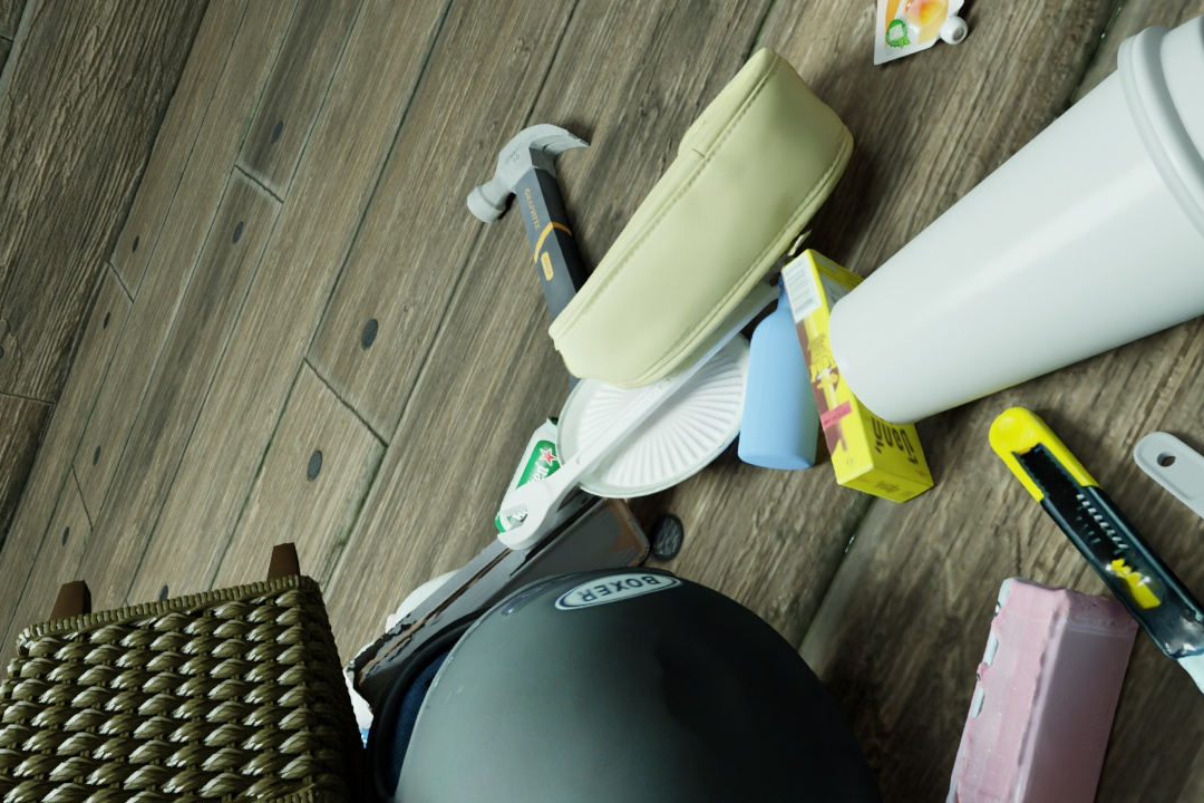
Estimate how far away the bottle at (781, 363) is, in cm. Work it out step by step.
Opposite edges: (782, 278), (759, 466)
Actual size ≈ 12.0 cm
Apparent size = √((782 − 759)² + (466 − 278)²) = 189 px
Focal length ≈ 1020 px
Distance = focal length × actual size ÷ apparent size = 1020 × 12.0 ÷ 189 = 64.8 cm
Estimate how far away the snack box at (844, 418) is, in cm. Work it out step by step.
Opposite edges: (807, 250), (891, 501)
Actual size ≈ 15.5 cm
Apparent size = √((891 − 807)² + (501 − 250)²) = 265 px
Distance = focal length × actual size ÷ apparent size = 1020 × 15.5 ÷ 265 = 59.7 cm
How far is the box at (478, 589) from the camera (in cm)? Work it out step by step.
Opposite edges: (348, 682), (631, 512)
Actual size ≈ 22.7 cm
Apparent size = √((631 − 348)² + (682 − 512)²) = 330 px
Distance = focal length × actual size ÷ apparent size = 1020 × 22.7 ÷ 330 = 70.2 cm
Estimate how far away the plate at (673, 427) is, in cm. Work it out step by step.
Opposite edges: (557, 452), (745, 396)
Actual size ≈ 13.6 cm
Apparent size = √((745 − 557)² + (452 − 396)²) = 196 px
Distance = focal length × actual size ÷ apparent size = 1020 × 13.6 ÷ 196 = 70.8 cm
